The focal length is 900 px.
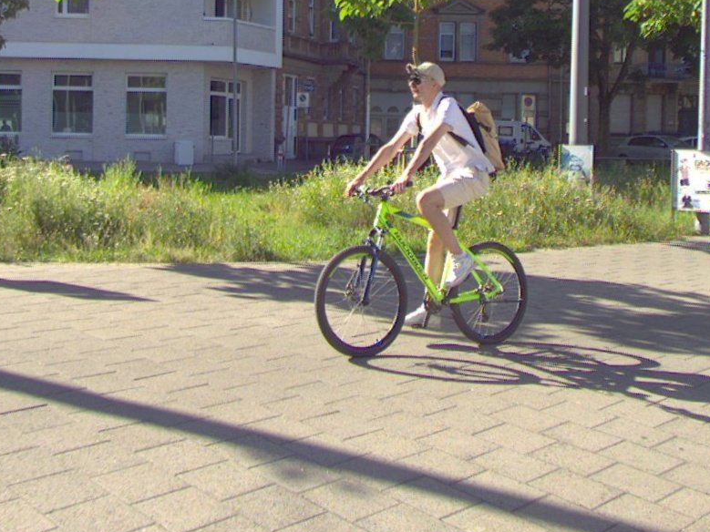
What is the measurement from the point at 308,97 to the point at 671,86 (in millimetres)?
25138

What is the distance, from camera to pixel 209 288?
24.5 ft

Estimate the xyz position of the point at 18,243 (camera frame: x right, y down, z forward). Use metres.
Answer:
(-3.54, -0.21, 9.21)

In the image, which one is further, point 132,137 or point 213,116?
point 213,116

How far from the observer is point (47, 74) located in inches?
1286

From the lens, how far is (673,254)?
1154 centimetres

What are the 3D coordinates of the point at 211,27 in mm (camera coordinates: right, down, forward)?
(-5353, -8570, 32861)

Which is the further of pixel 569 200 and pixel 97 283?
pixel 569 200

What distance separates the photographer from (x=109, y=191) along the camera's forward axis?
1093cm

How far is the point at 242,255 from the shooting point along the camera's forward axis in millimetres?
9312

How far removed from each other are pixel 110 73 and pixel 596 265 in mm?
26728

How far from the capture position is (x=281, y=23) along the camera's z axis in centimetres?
3619

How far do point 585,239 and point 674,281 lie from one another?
105 inches

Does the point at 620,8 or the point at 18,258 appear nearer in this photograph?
the point at 18,258

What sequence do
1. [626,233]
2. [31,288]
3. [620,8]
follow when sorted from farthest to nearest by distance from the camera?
1. [620,8]
2. [626,233]
3. [31,288]

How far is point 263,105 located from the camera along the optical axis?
37.0 meters

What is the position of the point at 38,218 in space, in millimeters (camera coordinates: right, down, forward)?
(-3476, -484, 9616)

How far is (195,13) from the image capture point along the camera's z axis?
1287 inches

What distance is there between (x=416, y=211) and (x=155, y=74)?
96.6 ft

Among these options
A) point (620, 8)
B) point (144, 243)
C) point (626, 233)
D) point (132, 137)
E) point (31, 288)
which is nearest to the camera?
point (31, 288)

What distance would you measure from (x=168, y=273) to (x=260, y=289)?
3.13 ft

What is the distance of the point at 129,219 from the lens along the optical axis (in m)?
10.5

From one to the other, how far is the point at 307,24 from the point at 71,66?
38.1 feet
